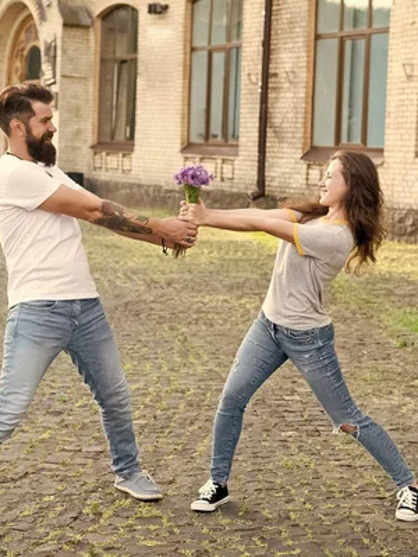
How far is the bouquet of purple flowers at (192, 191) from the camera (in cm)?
508.6
